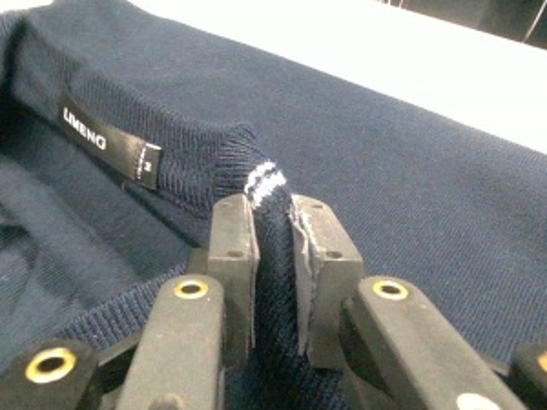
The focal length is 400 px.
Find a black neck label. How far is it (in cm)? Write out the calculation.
Location: (123, 150)
Edge pixels: (100, 157), (117, 128)
Span in pixels = sqrt((117 - 100)^2 + (157 - 128)^2) = 34 px
Physical span ≈ 1.5 cm
Depth = focal length * physical span / span in pixels = 400 * 1.5 / 34 = 17.6 cm
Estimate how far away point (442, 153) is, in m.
0.215
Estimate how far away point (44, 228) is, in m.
0.175
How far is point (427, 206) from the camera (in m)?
0.194
